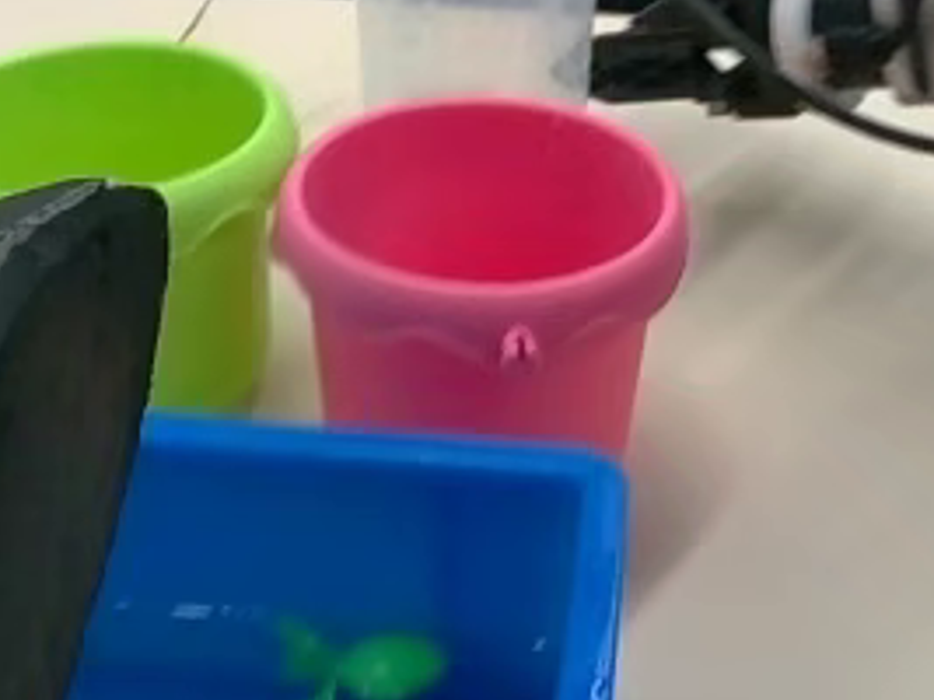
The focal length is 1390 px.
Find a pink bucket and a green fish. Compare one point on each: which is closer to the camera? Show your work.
Pink bucket: pixel (529, 320), depth ≈ 36.0 cm
Green fish: pixel (390, 670), depth ≈ 32.2 cm
Comparison: 32.2 < 36.0
Closer to the camera: green fish
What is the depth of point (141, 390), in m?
0.10
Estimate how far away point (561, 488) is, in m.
0.31
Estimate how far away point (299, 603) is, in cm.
32.9
